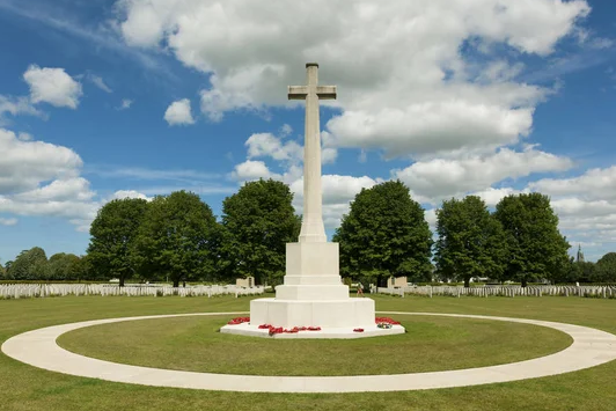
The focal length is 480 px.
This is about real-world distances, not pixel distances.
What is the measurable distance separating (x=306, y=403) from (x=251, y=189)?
1683 inches

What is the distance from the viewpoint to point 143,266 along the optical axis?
174ft

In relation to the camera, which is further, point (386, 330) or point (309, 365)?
point (386, 330)

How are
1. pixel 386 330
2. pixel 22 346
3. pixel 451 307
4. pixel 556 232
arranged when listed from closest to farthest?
pixel 22 346
pixel 386 330
pixel 451 307
pixel 556 232

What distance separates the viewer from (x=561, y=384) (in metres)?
7.69

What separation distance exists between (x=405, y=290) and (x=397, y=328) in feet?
98.4

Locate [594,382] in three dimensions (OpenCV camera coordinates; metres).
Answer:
(4.74, 2.93, 7.85)

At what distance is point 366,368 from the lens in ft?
29.6

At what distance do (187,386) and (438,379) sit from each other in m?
4.15

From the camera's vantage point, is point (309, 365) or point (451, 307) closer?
point (309, 365)

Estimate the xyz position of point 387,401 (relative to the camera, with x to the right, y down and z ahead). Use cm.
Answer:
(112, 275, 669)

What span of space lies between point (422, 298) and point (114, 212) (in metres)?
37.8

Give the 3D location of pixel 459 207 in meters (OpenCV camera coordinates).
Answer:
(15.49, 0.25, 48.86)

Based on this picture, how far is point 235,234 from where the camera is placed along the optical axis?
4774cm

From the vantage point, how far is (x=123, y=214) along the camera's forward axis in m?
57.3

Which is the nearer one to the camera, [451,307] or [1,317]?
[1,317]

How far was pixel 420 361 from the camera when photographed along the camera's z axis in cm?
965

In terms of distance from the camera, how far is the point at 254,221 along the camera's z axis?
154 feet

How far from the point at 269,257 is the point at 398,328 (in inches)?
1305

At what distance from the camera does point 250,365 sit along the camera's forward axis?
30.7 ft

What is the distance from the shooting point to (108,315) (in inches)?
825

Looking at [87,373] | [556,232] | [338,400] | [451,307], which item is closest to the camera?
[338,400]

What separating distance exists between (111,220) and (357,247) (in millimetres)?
29004
